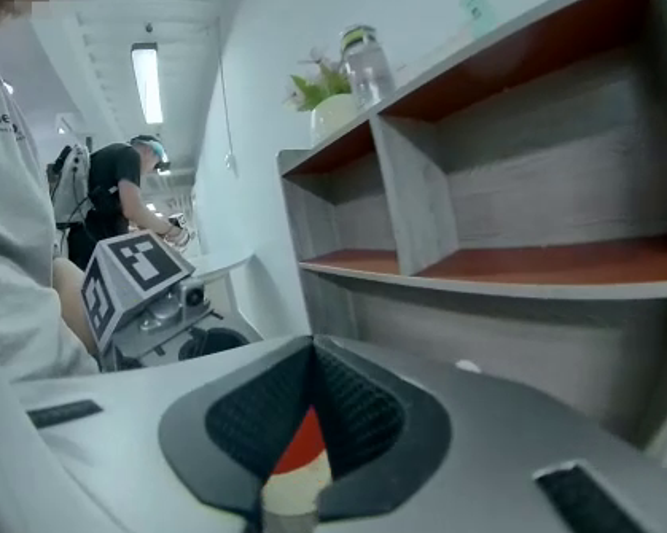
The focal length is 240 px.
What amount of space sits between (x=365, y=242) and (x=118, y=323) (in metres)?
0.459

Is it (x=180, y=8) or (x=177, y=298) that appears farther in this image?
(x=180, y=8)

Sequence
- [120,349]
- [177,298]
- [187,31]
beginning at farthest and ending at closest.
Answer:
[187,31] > [177,298] > [120,349]

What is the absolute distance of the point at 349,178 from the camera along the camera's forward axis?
0.506 m

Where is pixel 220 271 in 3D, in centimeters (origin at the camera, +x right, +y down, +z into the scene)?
(-40.4, 2.8, 82.5)

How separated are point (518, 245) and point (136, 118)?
3.537m

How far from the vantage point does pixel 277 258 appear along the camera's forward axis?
103.4 centimetres

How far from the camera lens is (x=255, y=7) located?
0.646 m

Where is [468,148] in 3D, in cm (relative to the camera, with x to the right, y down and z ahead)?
(19.6, -15.8, 29.0)

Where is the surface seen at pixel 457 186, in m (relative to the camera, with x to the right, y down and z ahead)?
(0.188, -0.112, 0.325)

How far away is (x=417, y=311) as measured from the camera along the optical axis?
0.467 metres

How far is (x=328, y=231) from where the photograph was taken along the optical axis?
57.9 centimetres

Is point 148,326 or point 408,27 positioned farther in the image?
point 408,27

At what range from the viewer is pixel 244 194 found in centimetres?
126.1

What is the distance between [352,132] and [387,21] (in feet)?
0.866

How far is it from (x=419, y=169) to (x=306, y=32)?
57.8 centimetres

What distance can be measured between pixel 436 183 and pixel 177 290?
34.1 cm

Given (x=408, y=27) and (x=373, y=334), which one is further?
(x=373, y=334)

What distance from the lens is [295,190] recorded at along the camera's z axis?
528mm

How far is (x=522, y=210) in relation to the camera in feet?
0.861

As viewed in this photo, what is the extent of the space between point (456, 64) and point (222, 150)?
1.798 meters

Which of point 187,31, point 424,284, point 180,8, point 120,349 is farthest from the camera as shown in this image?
point 187,31

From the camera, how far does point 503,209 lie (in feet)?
0.925
